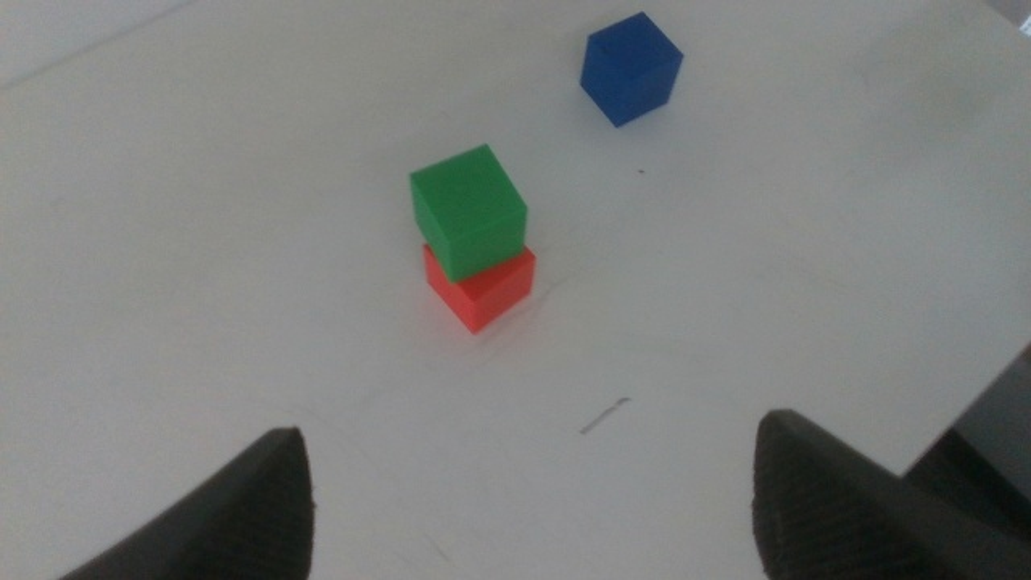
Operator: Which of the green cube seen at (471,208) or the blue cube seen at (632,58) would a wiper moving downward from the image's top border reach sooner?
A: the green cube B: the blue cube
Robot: B
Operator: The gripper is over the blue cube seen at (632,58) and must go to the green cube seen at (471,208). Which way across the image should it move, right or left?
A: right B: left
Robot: B
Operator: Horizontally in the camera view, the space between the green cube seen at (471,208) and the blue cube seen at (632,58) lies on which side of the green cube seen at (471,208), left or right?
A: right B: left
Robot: A
